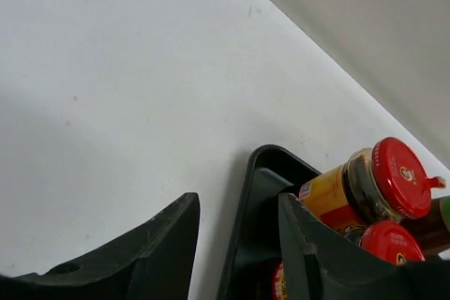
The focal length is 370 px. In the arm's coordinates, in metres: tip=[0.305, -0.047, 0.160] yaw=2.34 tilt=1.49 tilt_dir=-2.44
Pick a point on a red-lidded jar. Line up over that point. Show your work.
Red-lidded jar: at (383, 183)
Where the gripper would land: (108, 279)
Gap right in the image: about 0.138 m
Gap up in the image: about 0.064 m
Image right, in the arm's axes = (cos(yaw), sin(yaw)) = (cos(2.34), sin(2.34)) = (-0.696, 0.718)
Image up, in the arm's axes = (-sin(yaw), cos(yaw)) = (-0.718, -0.696)
Move = gap right * image right + gap up * image up = 0.138 * (-0.696, 0.718) + 0.064 * (-0.718, -0.696) = (-0.142, 0.055) m
Goal = tip + move = (0.305, -0.047) + (-0.142, 0.055) = (0.163, 0.008) m
Distance to move = sqrt((-0.142)^2 + 0.055^2) = 0.152 m
Already lined up (within 0.02 m)? 0.152 >= 0.02, so no
